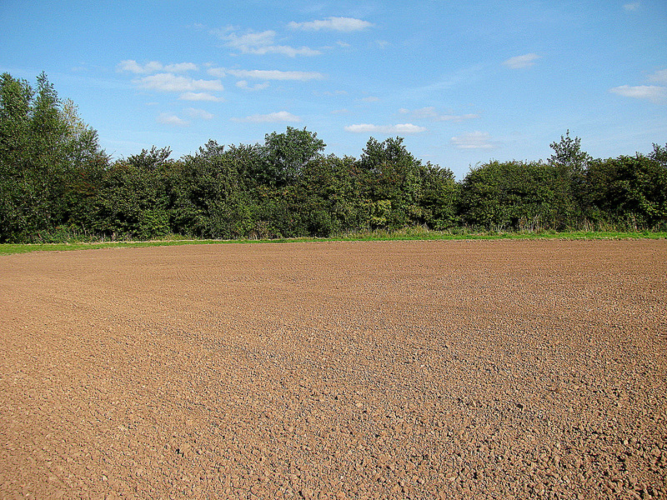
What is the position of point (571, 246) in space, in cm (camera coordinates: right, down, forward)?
(856, -13, 1705)

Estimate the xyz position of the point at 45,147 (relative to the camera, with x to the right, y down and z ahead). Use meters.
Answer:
(-16.54, -5.91, 27.22)

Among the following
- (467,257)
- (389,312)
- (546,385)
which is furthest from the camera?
(467,257)

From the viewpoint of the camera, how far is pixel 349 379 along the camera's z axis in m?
5.02

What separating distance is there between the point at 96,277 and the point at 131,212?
551 inches

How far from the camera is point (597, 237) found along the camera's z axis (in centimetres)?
1972

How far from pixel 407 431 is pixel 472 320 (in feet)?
11.9

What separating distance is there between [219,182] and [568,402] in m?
23.5

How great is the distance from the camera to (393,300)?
8742 mm

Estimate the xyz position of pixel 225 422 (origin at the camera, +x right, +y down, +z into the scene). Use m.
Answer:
(-0.94, 1.51, 4.14)

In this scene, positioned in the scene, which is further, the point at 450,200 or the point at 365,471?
the point at 450,200

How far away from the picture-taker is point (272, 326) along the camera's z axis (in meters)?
7.16

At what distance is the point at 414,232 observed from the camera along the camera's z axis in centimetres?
2450

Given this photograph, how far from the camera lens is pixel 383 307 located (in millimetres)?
8156

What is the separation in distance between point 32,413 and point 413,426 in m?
3.54

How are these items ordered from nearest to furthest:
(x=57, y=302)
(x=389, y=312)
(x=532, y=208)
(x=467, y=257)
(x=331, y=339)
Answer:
(x=331, y=339) → (x=389, y=312) → (x=57, y=302) → (x=467, y=257) → (x=532, y=208)

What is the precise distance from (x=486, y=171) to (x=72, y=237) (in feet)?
74.3

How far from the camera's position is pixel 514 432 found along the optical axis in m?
3.83

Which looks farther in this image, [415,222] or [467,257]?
[415,222]

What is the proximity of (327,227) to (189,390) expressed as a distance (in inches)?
803

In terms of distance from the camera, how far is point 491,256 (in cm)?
1488

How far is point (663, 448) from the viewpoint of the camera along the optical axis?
355cm

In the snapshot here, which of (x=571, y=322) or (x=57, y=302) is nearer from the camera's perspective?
(x=571, y=322)
